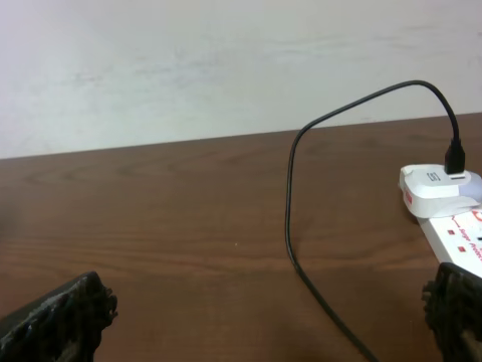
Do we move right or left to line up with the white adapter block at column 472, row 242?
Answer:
right
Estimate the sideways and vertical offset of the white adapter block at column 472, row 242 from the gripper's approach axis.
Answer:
7.3 inches to the right and 3.9 inches down
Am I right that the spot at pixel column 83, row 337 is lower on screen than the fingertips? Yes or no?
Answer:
yes
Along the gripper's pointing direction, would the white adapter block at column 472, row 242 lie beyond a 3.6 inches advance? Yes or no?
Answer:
yes
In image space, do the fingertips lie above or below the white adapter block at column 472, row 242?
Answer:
below
